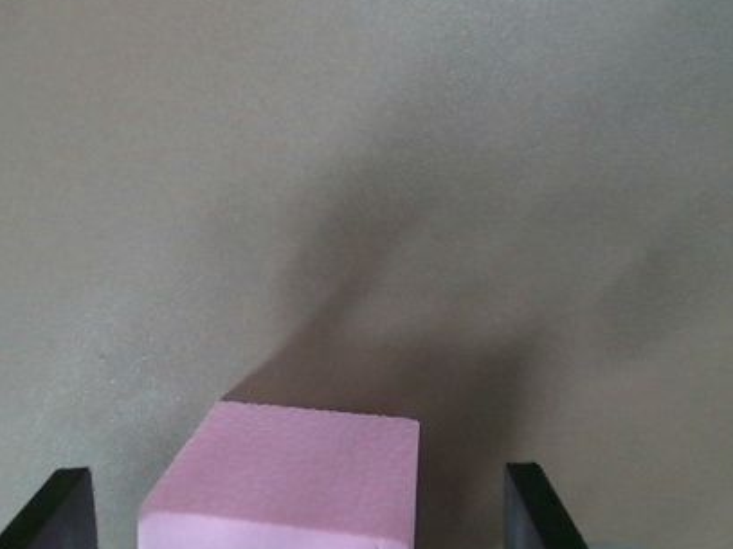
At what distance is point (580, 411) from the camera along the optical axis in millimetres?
192

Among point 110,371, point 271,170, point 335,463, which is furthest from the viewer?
point 110,371

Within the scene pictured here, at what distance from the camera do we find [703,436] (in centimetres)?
19.0

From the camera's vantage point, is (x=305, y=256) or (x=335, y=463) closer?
(x=335, y=463)

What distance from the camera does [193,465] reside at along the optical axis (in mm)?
159

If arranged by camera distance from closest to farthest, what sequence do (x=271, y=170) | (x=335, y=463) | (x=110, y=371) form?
(x=335, y=463) → (x=271, y=170) → (x=110, y=371)

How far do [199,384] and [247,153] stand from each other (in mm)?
69

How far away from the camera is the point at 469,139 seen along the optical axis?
0.178 metres

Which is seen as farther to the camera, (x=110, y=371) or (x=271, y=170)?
(x=110, y=371)

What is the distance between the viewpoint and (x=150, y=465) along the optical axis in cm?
21.1

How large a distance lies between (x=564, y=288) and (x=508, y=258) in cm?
1.7

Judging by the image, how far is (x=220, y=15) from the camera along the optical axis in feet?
0.580

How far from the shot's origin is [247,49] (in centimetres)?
17.8

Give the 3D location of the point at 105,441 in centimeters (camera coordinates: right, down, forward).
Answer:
(-7.9, 5.0, 21.1)

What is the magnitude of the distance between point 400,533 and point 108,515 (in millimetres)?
118

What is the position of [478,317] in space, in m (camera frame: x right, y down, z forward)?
(0.030, 0.011, 0.189)

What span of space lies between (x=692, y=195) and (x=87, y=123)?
0.528 ft

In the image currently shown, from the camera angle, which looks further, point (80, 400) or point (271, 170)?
point (80, 400)

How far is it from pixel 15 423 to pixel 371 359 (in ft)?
0.371

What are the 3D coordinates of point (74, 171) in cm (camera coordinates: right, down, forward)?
(-8.2, -2.9, 19.2)

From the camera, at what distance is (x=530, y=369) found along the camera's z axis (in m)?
0.191

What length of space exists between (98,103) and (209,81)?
33mm

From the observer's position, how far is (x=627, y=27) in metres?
0.167
